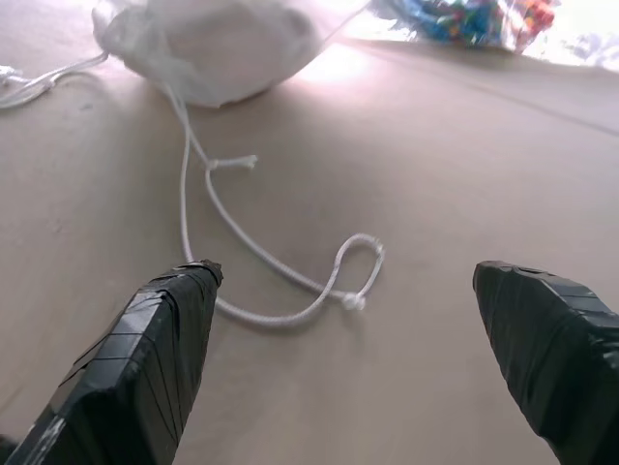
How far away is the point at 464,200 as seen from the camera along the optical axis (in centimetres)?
23.3

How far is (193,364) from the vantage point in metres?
0.081

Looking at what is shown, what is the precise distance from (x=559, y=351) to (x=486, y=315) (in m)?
0.029

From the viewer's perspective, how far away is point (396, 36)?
0.382 metres

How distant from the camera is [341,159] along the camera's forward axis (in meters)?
0.252

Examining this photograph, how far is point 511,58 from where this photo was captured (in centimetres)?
37.4

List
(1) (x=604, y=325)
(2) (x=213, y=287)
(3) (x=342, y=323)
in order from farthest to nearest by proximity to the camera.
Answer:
(3) (x=342, y=323) > (2) (x=213, y=287) > (1) (x=604, y=325)

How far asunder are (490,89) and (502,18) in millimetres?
112

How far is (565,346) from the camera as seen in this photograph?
6.6cm

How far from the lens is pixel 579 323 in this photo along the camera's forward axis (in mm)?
64

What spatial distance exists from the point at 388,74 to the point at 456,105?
0.067 metres

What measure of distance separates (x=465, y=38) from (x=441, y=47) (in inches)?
1.42

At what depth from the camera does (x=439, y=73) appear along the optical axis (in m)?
0.344

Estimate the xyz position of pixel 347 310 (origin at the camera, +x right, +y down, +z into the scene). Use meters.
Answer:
(0.022, 0.031, 0.172)

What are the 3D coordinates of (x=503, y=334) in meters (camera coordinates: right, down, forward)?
(0.047, 0.022, 0.087)

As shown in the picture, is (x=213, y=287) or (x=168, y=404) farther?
(x=213, y=287)

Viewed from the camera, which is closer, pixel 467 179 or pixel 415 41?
pixel 467 179
